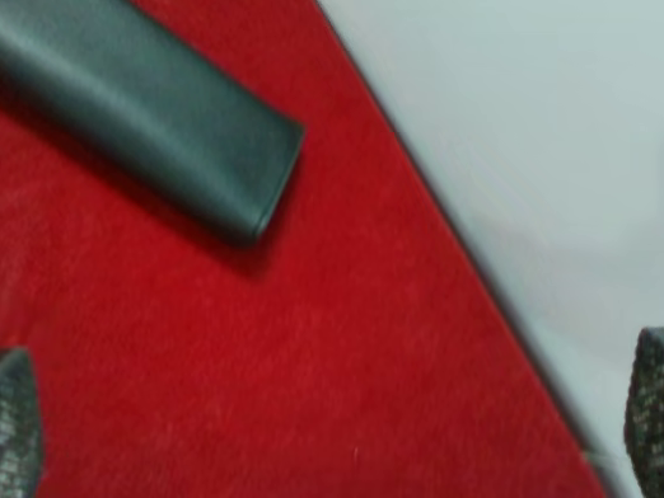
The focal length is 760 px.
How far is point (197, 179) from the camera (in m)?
0.353
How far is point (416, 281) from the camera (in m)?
0.423
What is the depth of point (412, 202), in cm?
43.0
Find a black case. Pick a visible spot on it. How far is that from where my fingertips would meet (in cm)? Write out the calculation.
Where the fingertips would meet: at (340, 394), depth ≈ 12.0 cm
Black case: at (111, 79), depth ≈ 34.6 cm
Ahead = object depth − fingertip depth = 34.6 − 12.0 = 22.6 cm
Right of the fingertips ≈ -9.4 cm
Down from the fingertips ≈ -8.4 cm
Total distance = √(ahead² + right² + down²) = √(22.6² + (-9.4)² + (-8.4)²) = 25.9 cm
